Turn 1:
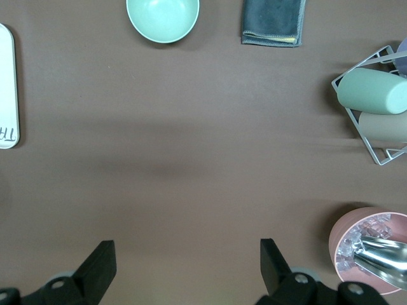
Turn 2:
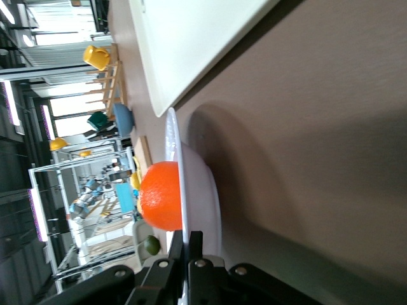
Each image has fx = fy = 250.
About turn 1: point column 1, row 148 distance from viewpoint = 56.0 centimeters.
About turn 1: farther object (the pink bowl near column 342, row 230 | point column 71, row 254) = Point column 71, row 254.
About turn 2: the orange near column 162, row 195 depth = 20.1 centimeters.
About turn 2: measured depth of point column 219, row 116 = 20.7 centimeters.
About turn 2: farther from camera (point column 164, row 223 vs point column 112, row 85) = Point column 112, row 85.
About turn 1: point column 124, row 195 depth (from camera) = 59.0 centimeters.
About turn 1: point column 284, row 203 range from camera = 59.1 centimeters.
